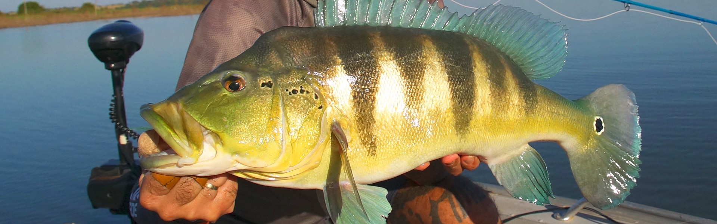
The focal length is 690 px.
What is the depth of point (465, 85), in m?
1.172
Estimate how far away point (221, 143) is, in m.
1.028
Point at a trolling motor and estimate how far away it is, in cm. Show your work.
Location: (123, 168)
Edges: (115, 212), (117, 20)
Apparent size = √((117 - 115)² + (212 - 20)²) = 192 px
Real size ≈ 53.0 cm
Depth = focal length × real size / apparent size = 690 × 53.0 / 192 = 190.5 cm
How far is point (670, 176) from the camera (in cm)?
258.7
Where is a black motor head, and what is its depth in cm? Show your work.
Location: (116, 43)
Edges: (93, 53), (142, 31)
Apparent size = √((142 - 93)² + (53 - 31)²) = 54 px
Real size ≈ 14.7 cm
Depth = focal length × real size / apparent size = 690 × 14.7 / 54 = 187.8 cm
